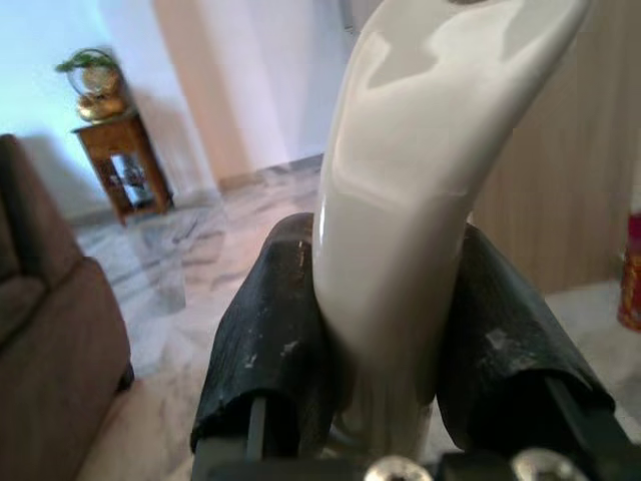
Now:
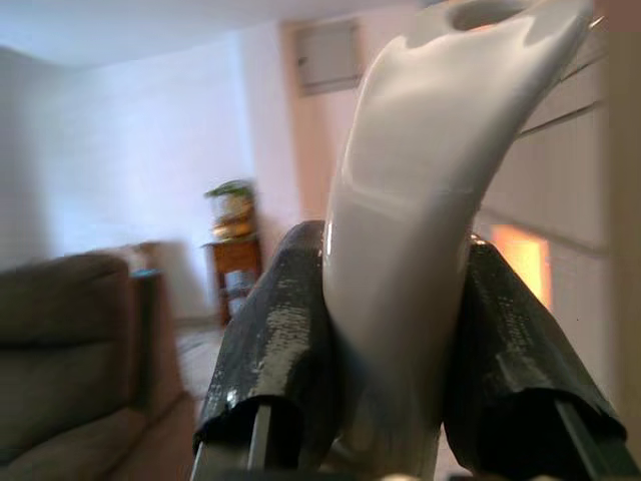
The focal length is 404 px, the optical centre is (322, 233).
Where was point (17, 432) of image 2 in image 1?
out of view
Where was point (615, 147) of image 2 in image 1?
out of view
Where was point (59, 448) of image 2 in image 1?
out of view
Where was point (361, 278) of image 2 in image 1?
moved
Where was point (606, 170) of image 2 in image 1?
out of view
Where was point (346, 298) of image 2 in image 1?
moved
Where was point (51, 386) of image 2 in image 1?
out of view
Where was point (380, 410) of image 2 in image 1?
on the gripper
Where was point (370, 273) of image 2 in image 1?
moved
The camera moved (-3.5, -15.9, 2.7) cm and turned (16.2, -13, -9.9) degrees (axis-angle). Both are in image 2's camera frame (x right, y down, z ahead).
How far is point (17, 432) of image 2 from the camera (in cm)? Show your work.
Same point in image 1: out of view, so can't triangulate
Depth ≈ 93.7 cm
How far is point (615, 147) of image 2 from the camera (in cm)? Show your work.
Same point in image 1: out of view, so can't triangulate
Depth ≈ 88.2 cm
